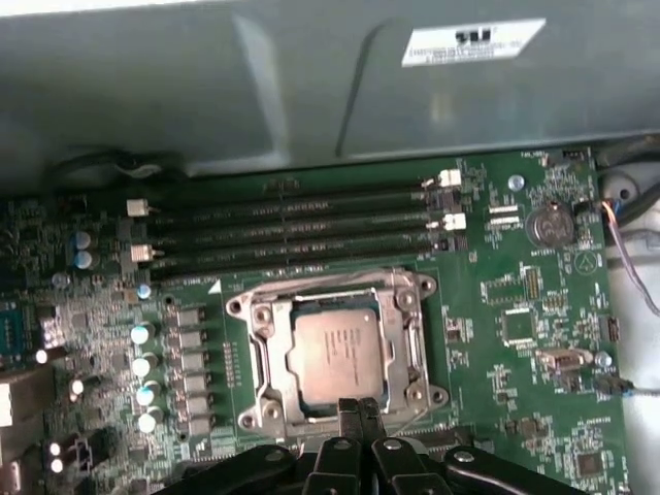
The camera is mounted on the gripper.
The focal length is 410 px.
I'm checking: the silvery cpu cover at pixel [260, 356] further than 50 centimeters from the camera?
No.
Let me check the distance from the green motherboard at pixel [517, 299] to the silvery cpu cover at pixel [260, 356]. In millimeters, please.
About 132 millimeters.
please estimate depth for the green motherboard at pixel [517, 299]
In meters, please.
About 0.206 meters.
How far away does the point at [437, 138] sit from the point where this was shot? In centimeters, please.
About 18.1 centimeters.
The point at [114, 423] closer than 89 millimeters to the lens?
No.
